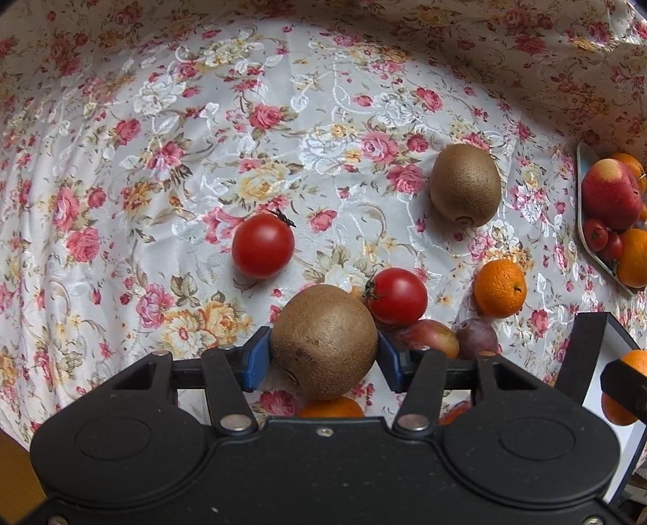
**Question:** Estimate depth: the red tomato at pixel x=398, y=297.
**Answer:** 16.8 cm

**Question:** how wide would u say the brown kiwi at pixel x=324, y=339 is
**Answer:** 4.7 cm

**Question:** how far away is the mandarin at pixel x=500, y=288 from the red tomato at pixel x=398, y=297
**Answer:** 7.8 cm

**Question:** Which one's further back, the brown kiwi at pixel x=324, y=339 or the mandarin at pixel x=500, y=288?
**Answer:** The mandarin

